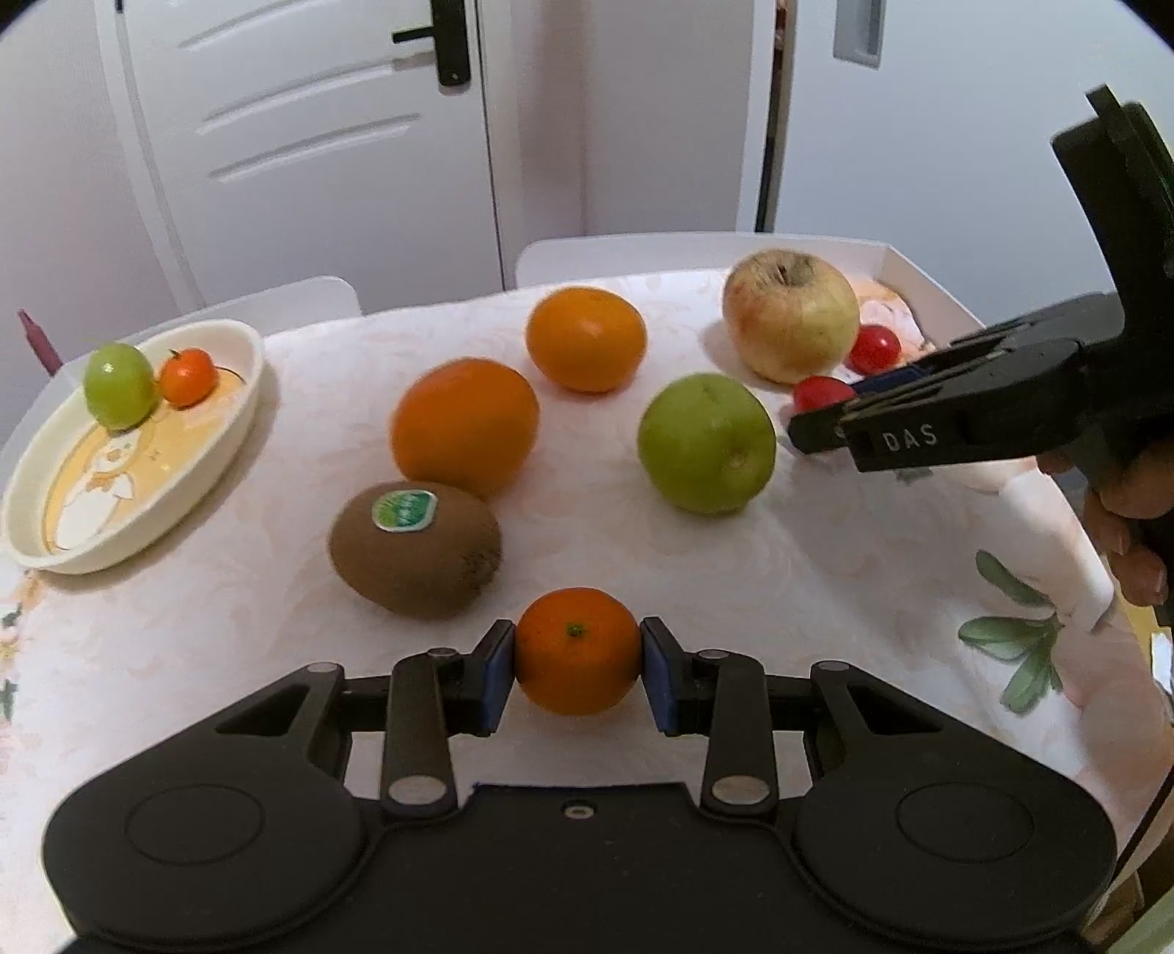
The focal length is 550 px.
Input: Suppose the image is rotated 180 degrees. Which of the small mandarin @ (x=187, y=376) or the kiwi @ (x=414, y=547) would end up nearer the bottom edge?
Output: the small mandarin
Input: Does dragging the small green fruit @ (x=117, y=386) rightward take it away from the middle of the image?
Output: no
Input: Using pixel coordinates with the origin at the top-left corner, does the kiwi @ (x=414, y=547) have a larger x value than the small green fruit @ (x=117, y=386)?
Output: yes
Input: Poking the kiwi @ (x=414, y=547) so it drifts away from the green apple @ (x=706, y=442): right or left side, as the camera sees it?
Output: right
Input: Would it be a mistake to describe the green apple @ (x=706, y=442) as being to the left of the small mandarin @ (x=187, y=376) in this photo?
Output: yes
